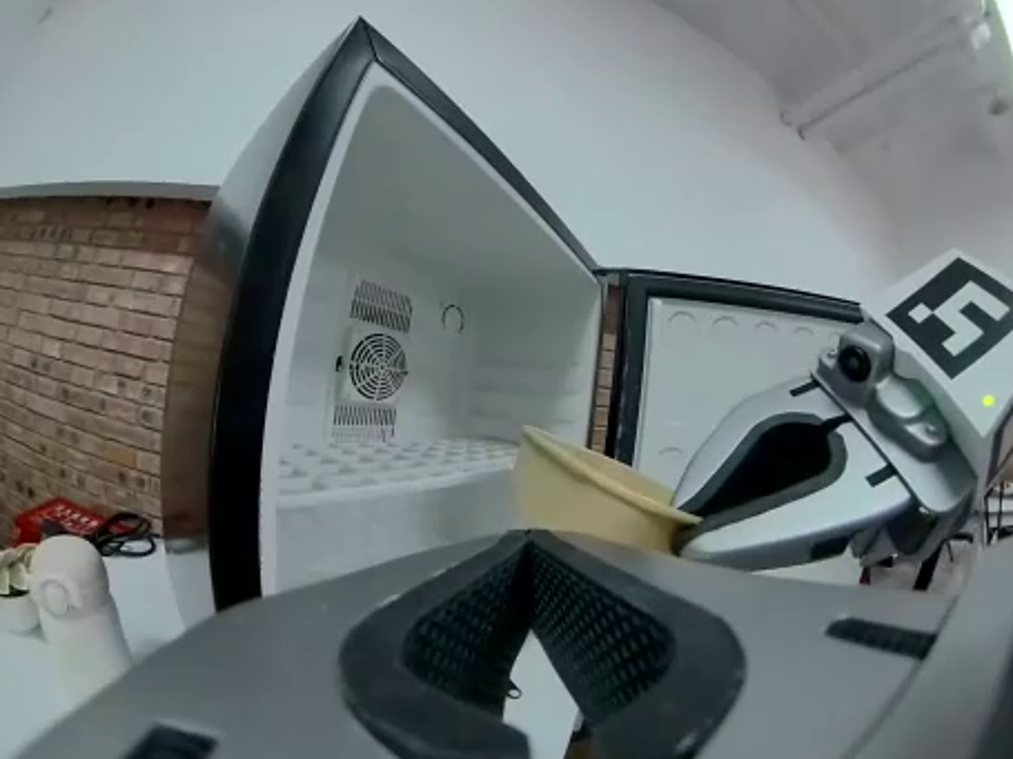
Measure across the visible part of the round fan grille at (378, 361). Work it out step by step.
Actual size ≈ 8.0 cm
Opposite edges: (378, 334), (378, 399)
Size in the image = 399 - 334 = 65 px
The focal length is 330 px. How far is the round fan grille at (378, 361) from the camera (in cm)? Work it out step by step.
Distance from the camera = focal length · actual size / size in the image = 330 · 8.0 / 65 = 40.6 cm
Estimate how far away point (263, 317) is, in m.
0.12
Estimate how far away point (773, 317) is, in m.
0.40
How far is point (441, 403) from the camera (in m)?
0.49
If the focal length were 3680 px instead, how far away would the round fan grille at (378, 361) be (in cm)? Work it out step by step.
Distance from the camera = focal length · actual size / size in the image = 3680 · 8.0 / 65 = 452.9 cm
